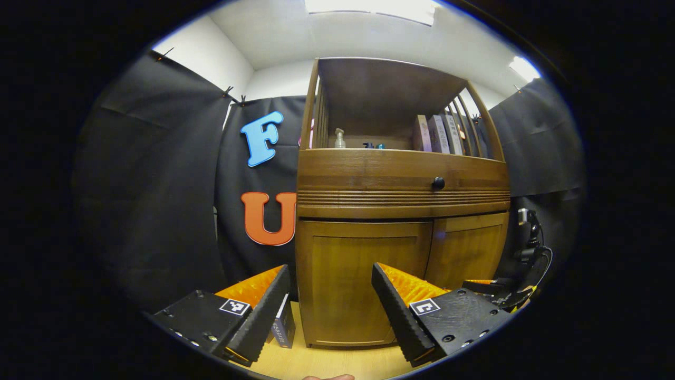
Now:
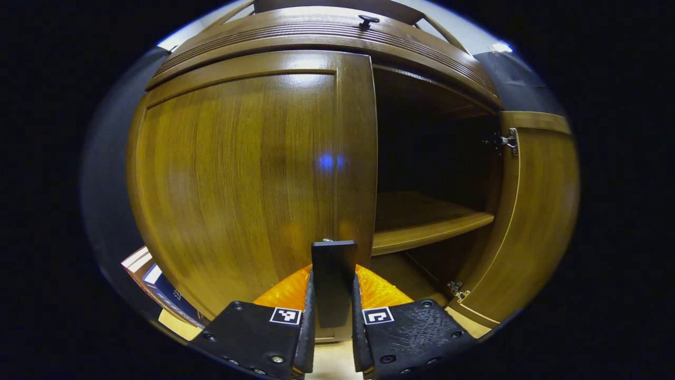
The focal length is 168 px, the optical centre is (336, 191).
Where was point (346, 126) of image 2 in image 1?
[423, 258]
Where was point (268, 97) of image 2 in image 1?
[398, 249]
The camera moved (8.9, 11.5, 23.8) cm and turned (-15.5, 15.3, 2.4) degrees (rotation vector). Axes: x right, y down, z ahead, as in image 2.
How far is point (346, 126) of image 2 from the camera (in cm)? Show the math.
Same point in image 1: (423, 258)
Lens distortion: too large to triangulate
Depth by eye ~ 11.7 cm
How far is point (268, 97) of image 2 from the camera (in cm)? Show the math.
Same point in image 1: (398, 249)
Lens distortion: too large to triangulate
Depth by eye ~ 10.0 cm
